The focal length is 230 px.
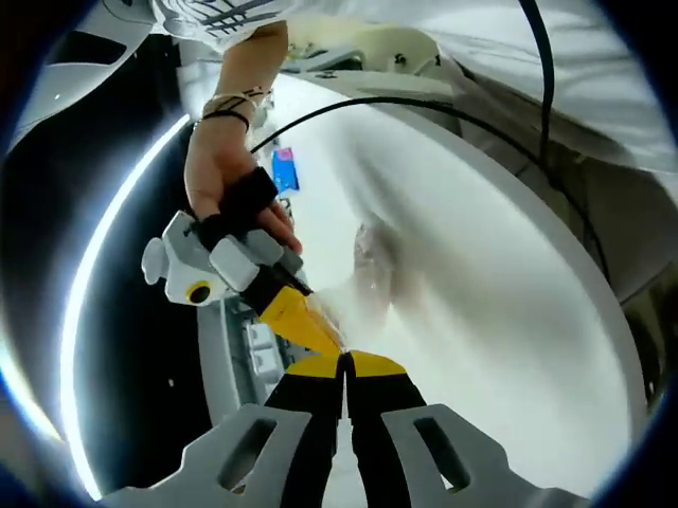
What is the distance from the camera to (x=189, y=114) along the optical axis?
3.20m

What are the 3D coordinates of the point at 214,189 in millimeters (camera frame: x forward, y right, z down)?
(170, -114, -57)

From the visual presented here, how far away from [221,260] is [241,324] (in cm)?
308.6

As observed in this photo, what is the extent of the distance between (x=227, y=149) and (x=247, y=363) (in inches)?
114.79

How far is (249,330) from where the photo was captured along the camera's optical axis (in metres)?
2.27

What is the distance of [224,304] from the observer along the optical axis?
246.8 cm

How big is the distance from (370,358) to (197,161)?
0.21 metres

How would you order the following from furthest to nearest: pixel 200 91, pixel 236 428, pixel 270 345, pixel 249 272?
pixel 200 91 → pixel 270 345 → pixel 249 272 → pixel 236 428

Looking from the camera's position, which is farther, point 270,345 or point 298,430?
point 270,345

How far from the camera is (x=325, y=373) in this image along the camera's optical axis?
0.08 metres

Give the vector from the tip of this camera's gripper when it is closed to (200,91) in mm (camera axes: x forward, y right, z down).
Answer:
(2772, -2845, -3300)

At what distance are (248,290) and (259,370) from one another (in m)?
2.36

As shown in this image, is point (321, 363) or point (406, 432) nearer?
point (406, 432)

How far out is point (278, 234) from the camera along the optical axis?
0.21 meters

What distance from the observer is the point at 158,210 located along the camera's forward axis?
269.5 cm

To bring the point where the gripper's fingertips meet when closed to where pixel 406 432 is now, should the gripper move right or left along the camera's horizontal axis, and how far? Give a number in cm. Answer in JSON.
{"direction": "right", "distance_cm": 2.1}

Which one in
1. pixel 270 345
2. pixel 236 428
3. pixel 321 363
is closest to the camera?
pixel 236 428

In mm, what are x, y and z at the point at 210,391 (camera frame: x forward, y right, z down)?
(2239, -1810, 1854)

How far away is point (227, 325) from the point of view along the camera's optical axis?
7.585ft

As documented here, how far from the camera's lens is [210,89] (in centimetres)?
295.5

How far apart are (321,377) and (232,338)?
2.75 meters

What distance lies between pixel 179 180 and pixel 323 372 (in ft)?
16.23

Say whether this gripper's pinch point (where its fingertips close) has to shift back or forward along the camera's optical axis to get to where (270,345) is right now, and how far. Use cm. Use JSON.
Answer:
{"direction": "forward", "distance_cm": 207.5}

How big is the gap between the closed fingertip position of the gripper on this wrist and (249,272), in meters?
0.08

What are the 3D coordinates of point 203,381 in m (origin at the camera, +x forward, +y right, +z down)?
(2.310, -1.941, 1.765)

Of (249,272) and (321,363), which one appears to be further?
(249,272)

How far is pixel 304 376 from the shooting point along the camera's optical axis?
3.18 inches
